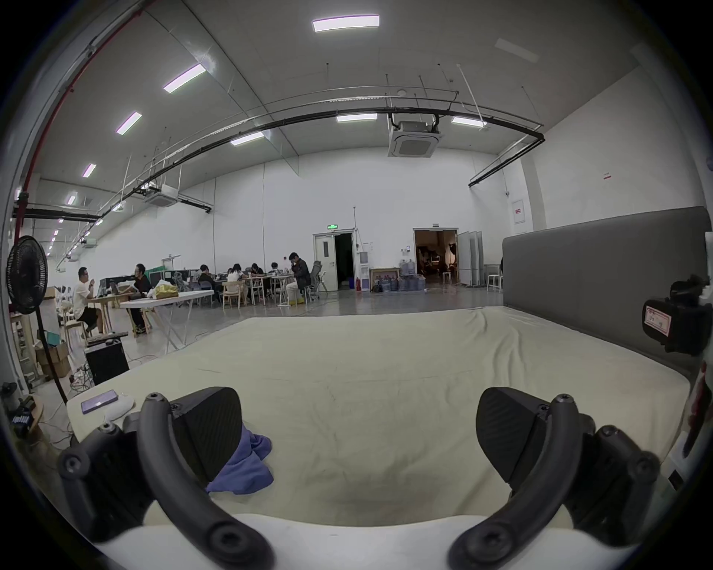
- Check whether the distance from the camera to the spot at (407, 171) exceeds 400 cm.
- yes
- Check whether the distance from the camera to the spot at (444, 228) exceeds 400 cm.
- yes
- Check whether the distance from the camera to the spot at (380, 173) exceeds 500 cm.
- yes
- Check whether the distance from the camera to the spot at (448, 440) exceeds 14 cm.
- yes
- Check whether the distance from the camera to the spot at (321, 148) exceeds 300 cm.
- yes
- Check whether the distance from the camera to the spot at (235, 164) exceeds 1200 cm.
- no
